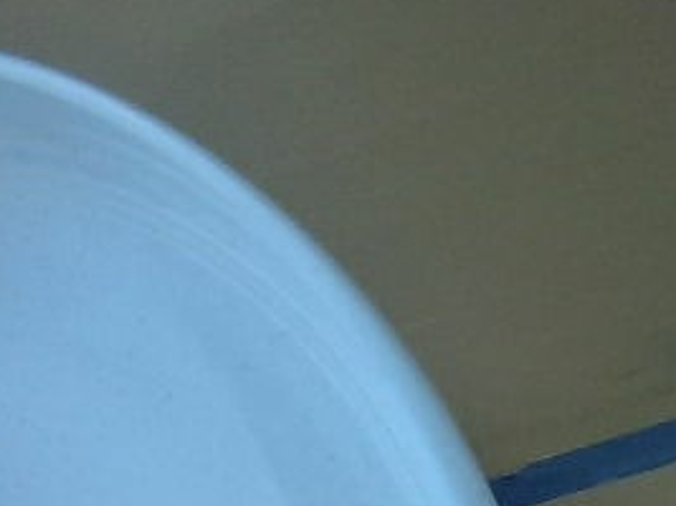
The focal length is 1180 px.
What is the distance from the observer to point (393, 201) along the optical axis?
284mm

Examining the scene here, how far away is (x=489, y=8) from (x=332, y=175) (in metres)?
0.054

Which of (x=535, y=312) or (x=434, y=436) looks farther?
(x=535, y=312)

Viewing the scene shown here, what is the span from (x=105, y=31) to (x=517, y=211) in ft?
0.367

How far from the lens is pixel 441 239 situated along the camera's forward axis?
0.922 ft

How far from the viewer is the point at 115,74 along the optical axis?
30.3 cm

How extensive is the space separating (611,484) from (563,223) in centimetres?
6.3

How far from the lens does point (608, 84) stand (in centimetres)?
27.0

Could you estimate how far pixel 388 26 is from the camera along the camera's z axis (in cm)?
28.5

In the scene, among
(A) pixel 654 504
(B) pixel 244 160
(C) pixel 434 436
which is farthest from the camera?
(B) pixel 244 160

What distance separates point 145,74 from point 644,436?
150 mm

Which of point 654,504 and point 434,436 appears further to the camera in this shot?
point 654,504

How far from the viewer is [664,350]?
0.267 m

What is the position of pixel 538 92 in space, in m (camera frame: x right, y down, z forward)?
(0.046, -0.037, 0.275)

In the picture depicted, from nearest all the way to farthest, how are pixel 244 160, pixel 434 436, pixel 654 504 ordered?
pixel 434 436
pixel 654 504
pixel 244 160

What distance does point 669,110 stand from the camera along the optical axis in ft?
0.873

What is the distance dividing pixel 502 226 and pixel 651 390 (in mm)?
52

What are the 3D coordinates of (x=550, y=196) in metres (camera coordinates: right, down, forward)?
(0.050, -0.013, 0.274)

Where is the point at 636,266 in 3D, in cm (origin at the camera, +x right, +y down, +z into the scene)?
(6.9, 0.3, 26.8)

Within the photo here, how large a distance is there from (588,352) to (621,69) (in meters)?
0.066

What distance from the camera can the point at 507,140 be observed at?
0.908 feet

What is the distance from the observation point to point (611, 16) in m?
0.270
